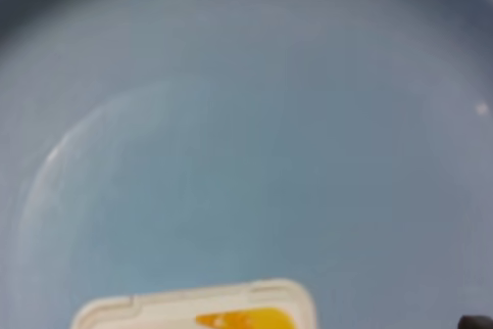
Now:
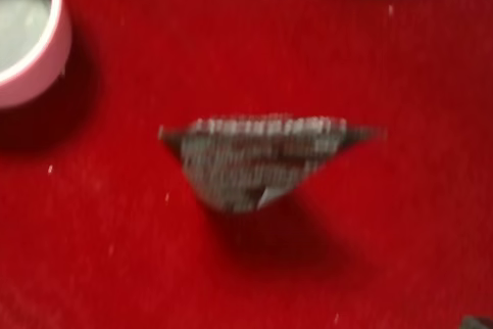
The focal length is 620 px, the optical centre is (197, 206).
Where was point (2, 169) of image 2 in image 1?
out of view
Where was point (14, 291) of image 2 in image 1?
out of view
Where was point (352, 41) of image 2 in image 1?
out of view
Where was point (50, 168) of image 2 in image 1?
out of view
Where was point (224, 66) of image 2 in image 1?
out of view
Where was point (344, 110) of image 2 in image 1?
out of view
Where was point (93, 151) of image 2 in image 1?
out of view
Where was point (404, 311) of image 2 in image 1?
out of view
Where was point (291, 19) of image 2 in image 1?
out of view
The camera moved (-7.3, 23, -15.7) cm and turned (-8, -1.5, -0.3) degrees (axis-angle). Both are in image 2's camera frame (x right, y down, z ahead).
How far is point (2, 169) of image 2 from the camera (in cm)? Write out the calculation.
Match in image 1: out of view, so can't triangulate
Depth by eye ≈ 32.5 cm
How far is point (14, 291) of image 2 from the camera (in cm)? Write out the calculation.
Match in image 1: out of view, so can't triangulate
Depth by eye ≈ 32.3 cm
